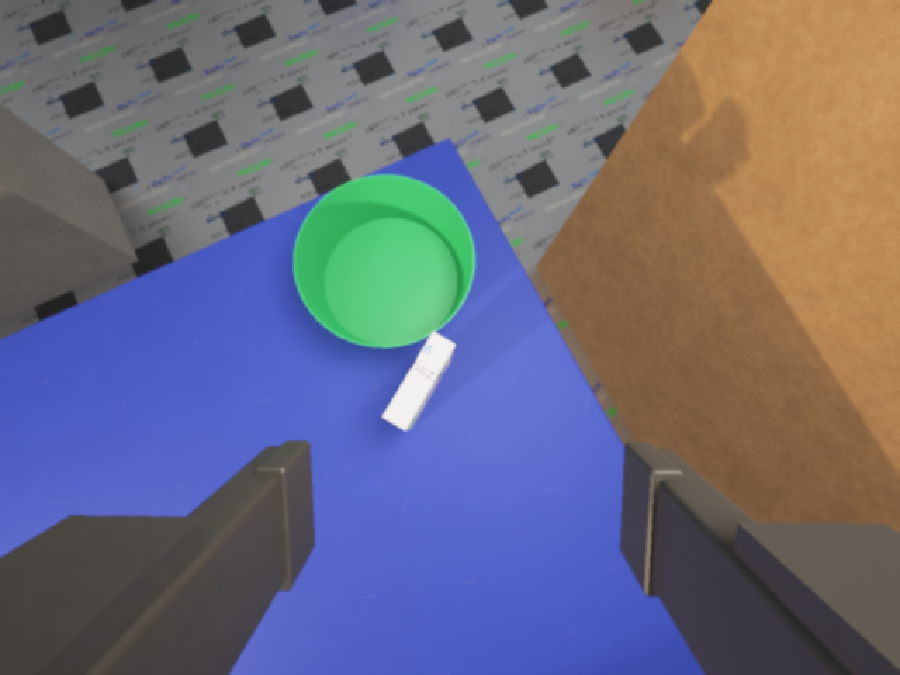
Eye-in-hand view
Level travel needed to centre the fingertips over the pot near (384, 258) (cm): 17.0 centimetres
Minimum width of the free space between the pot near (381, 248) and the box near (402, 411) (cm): 0.6 centimetres
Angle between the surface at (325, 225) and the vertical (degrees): 9°
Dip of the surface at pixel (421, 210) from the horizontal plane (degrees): 80°
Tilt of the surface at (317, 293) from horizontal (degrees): 80°
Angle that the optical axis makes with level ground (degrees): 80°
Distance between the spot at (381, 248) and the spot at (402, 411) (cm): 20.5 centimetres
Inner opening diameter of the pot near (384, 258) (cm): 16.0 centimetres
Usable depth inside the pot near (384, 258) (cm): 6.7 centimetres
